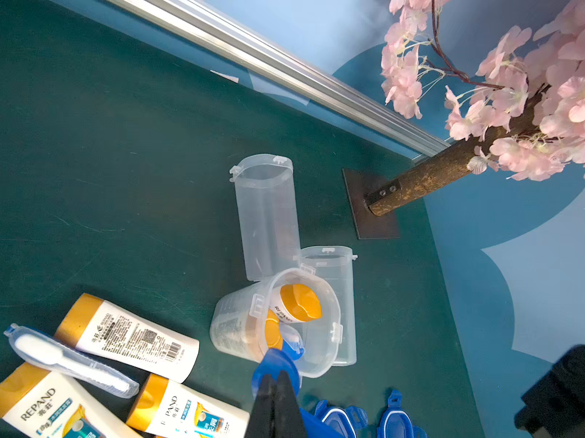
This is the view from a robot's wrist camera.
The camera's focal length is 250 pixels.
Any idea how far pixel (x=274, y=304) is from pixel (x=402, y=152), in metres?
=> 0.569 metres.
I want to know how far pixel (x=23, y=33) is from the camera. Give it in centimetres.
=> 25.1 centimetres.
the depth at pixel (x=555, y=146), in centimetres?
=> 31.5 centimetres.
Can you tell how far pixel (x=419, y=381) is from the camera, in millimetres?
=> 459 millimetres.
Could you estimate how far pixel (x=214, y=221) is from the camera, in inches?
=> 12.3 inches.
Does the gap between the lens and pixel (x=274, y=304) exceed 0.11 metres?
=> Yes.
